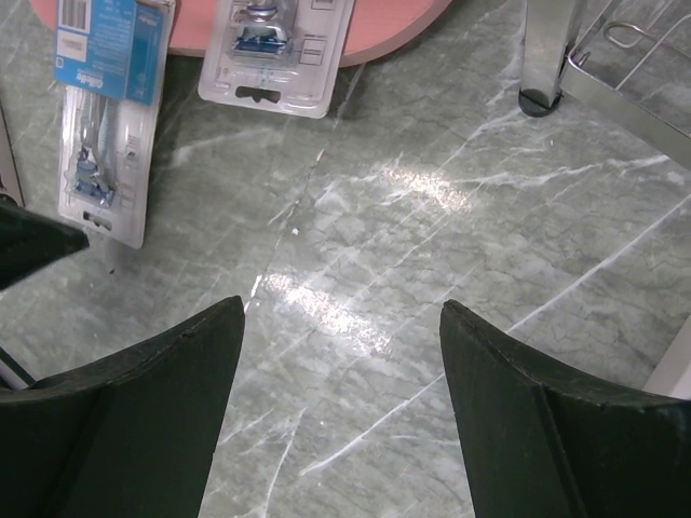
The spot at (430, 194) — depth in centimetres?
27.3

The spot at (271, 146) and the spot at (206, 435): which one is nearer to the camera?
spot at (206, 435)

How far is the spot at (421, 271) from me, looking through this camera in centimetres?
27.4

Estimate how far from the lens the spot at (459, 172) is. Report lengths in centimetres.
26.7

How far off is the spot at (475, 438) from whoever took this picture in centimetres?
10.3

